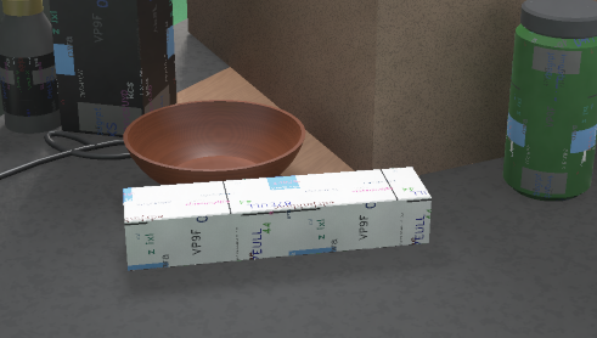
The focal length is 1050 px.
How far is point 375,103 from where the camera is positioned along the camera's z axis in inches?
29.40

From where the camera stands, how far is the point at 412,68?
0.749m

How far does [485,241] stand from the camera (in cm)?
70.1

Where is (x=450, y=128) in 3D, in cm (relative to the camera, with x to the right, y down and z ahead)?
(11.4, -3.1, 78.5)

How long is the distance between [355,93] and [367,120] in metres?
0.025

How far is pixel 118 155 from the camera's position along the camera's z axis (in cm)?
81.6

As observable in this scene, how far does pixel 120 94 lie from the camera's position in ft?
2.742

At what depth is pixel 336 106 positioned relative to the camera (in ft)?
2.643

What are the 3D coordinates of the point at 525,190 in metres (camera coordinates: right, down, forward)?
(0.165, 0.016, 0.752)

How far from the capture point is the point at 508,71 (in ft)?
2.584

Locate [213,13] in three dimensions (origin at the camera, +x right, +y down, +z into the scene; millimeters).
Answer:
(-82, -150, 1022)

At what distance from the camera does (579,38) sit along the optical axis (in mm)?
699

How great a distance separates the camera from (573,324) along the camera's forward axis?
0.611 metres

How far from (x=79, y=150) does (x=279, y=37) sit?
0.189 m
